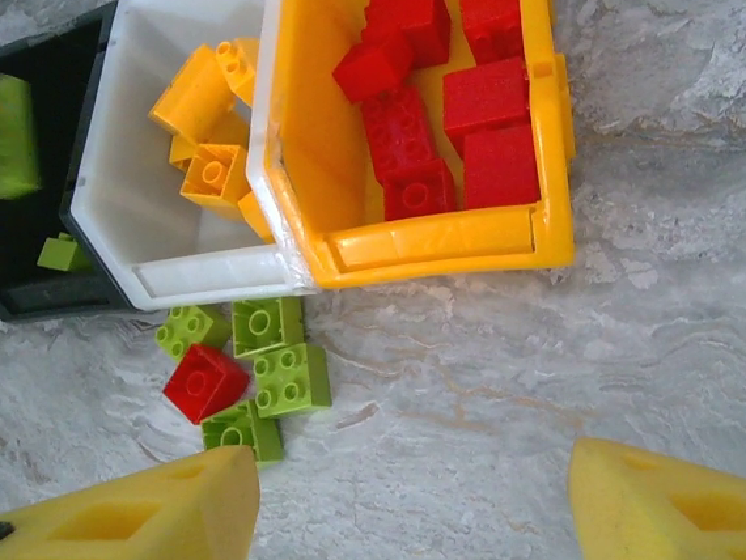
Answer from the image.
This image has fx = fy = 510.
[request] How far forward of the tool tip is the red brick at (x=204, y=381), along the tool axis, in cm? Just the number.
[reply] 15.0
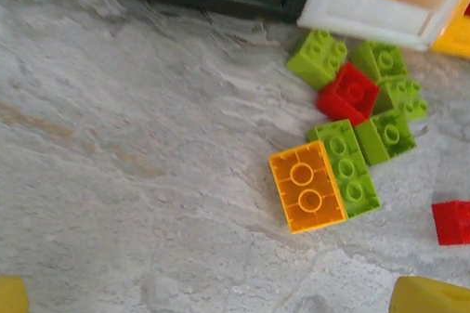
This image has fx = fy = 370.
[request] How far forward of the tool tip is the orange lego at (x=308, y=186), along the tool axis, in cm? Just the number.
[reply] 12.0
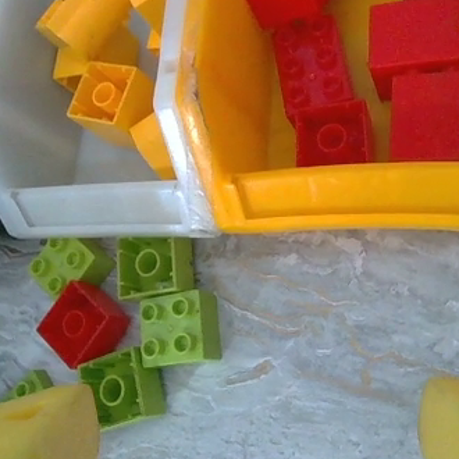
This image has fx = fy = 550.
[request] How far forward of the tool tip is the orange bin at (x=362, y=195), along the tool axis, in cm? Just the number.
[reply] 12.4
